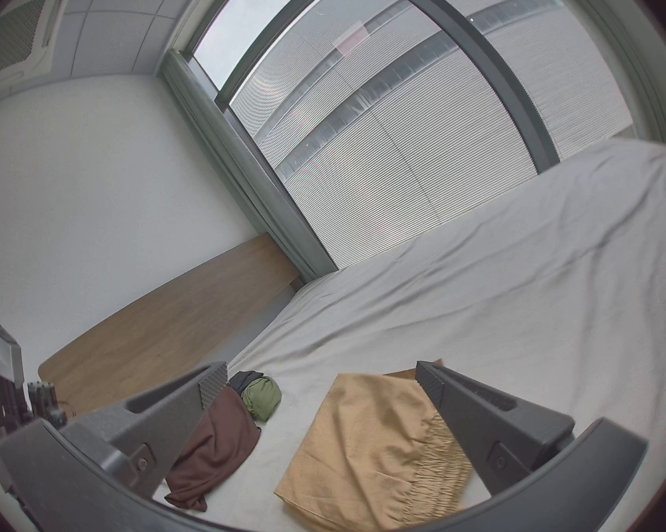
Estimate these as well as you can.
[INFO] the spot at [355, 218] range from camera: 1234 millimeters
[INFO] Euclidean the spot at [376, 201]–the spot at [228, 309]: 1016 millimeters
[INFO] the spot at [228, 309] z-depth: 972 millimeters
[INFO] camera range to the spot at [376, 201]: 1142 millimeters
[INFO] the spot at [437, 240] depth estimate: 764 millimeters
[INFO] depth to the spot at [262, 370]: 607 millimeters
